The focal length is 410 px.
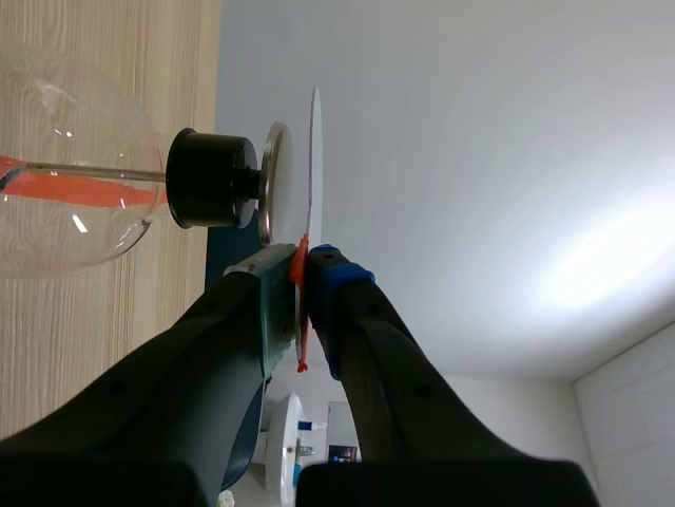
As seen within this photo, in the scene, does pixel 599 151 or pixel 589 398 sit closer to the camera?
pixel 599 151

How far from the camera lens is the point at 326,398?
2642mm

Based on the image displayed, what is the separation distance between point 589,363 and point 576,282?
967 millimetres

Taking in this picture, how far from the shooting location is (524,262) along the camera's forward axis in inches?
65.54

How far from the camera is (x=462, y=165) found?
1.275 m

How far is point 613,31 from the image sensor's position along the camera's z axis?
0.914m

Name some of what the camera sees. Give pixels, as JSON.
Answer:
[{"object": "white disc", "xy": [314, 158]}]

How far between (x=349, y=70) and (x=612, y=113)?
0.708 meters

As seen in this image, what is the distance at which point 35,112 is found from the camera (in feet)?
0.441

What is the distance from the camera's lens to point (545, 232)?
4.946 feet

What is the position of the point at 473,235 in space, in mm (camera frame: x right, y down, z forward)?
(483, -60, 1547)

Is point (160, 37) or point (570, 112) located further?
point (570, 112)

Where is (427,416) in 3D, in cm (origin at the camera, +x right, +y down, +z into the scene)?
(1.2, 2.5, 6.1)

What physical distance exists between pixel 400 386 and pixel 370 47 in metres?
1.050

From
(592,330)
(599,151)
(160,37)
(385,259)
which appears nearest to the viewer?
(160,37)

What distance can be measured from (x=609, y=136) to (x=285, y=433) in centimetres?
202.4

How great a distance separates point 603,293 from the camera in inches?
70.68

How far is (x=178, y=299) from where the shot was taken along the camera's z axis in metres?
0.459
